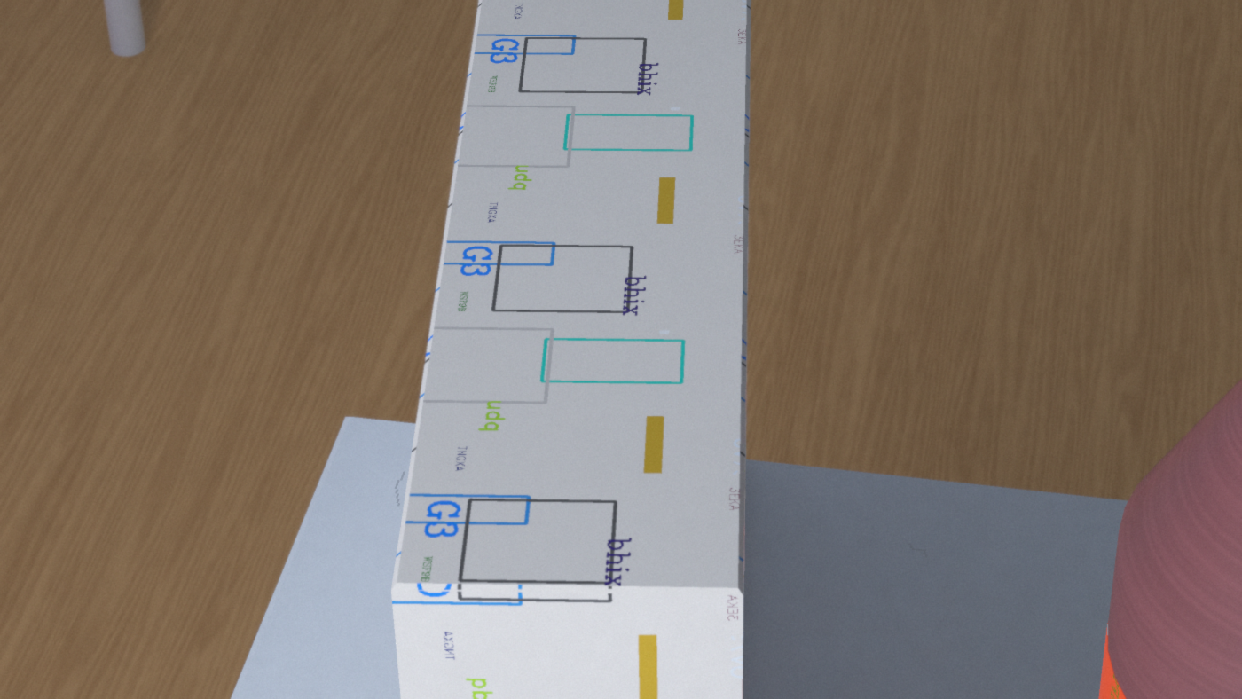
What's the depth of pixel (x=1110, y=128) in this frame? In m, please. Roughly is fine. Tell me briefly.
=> It's roughly 2.3 m from the lens.
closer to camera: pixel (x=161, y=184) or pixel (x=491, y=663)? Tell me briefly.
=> Pixel (x=491, y=663) is in front.
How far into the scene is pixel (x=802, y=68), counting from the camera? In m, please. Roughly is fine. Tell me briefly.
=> The depth is 2.4 m.
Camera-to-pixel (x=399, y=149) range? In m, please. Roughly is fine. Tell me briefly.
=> It's 2.3 m away.
